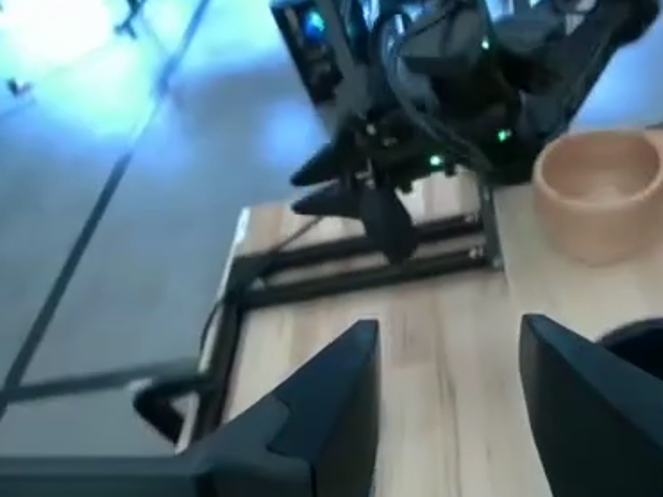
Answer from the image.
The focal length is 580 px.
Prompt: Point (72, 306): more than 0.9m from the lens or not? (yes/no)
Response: yes

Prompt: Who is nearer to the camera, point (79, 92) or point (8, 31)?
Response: point (79, 92)

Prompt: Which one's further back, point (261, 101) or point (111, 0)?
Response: point (111, 0)

